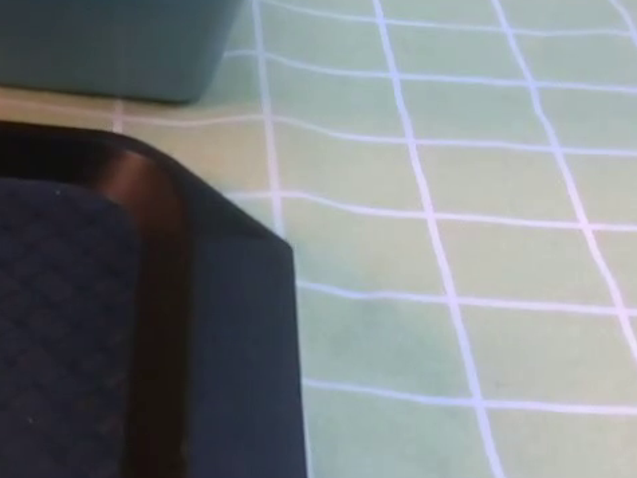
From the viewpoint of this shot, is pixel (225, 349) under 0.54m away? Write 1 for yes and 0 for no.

1

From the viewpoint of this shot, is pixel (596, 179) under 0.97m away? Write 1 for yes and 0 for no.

1

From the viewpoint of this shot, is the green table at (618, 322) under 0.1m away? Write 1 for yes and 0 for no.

0

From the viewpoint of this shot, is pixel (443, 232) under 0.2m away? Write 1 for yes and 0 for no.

0

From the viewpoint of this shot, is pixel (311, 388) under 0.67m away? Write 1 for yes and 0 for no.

1

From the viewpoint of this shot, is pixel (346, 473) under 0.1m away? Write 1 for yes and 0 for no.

0

